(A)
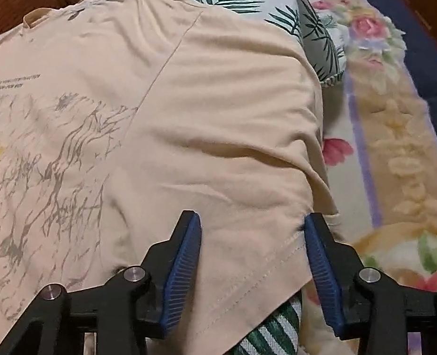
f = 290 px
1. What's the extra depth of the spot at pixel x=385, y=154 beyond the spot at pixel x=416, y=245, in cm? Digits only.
9.4
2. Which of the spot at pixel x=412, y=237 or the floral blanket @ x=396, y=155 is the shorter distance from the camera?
spot at pixel x=412, y=237
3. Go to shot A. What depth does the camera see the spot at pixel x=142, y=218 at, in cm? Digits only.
16.1
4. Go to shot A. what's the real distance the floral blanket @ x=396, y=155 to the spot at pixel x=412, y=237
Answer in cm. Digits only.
15.4
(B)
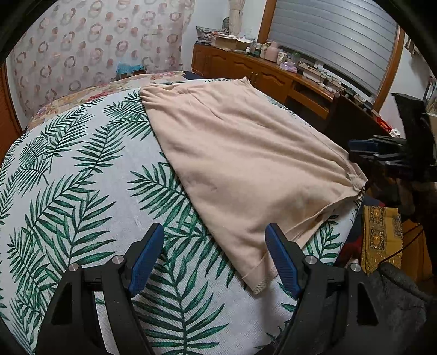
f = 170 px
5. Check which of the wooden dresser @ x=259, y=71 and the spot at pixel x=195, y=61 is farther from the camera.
spot at pixel x=195, y=61
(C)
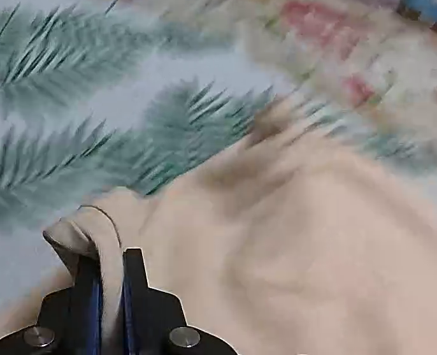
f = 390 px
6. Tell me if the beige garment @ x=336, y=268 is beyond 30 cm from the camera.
no
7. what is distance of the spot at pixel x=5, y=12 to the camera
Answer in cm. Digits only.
31.4
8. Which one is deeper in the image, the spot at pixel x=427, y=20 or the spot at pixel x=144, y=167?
spot at pixel x=427, y=20
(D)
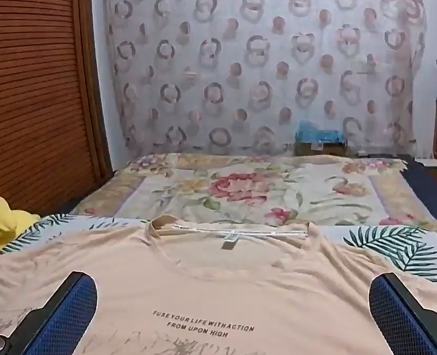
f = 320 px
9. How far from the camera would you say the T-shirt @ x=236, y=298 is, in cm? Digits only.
33.2
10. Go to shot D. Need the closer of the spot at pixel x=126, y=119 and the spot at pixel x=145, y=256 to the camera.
spot at pixel x=145, y=256
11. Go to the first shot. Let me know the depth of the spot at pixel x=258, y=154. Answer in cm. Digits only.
16.9
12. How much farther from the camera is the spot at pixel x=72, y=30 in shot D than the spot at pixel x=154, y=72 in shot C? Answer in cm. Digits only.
92.6
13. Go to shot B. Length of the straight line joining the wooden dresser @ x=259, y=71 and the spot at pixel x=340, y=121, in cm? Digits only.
90.8
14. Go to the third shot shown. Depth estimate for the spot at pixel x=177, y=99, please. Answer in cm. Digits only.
26.5
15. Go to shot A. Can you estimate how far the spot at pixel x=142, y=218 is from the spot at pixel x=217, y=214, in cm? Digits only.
4.3
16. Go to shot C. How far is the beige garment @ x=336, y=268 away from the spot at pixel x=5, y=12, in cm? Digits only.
34.8
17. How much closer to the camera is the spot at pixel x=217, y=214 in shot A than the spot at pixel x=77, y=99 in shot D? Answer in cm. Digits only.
115.2
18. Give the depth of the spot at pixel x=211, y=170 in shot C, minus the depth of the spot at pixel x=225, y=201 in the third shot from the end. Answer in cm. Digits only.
7.0
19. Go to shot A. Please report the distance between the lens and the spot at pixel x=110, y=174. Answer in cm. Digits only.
18.5
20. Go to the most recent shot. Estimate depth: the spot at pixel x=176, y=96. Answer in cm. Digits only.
220.3
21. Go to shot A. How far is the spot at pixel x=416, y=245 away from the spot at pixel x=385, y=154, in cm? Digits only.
17.0
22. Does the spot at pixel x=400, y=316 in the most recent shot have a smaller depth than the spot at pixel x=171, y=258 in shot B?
yes
